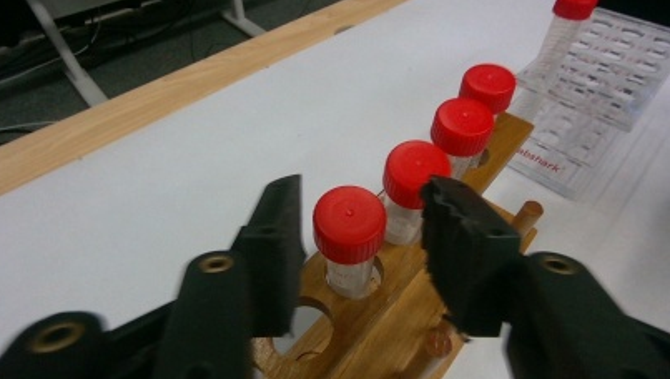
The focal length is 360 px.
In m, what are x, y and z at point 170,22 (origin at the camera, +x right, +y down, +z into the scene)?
(-0.817, -0.829, 1.780)

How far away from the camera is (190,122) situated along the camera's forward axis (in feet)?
1.09

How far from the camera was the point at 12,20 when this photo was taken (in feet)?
5.11

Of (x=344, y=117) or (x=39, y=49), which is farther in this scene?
(x=39, y=49)

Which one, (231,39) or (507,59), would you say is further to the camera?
(231,39)

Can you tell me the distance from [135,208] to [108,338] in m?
0.23

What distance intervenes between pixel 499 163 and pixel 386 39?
0.30m

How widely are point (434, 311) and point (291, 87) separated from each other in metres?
0.26

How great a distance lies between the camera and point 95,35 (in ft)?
5.50

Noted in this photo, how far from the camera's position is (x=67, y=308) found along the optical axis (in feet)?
0.71

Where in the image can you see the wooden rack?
[378,326]

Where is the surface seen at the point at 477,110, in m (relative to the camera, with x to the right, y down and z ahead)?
(0.051, -0.028, 0.130)

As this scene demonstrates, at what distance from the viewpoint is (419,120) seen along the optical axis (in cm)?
33.6

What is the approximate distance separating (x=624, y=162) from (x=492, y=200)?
129 millimetres

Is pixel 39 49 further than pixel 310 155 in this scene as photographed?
Yes

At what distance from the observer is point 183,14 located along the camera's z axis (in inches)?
72.83

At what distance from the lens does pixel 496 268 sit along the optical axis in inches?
2.80

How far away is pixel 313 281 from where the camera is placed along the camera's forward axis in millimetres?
137
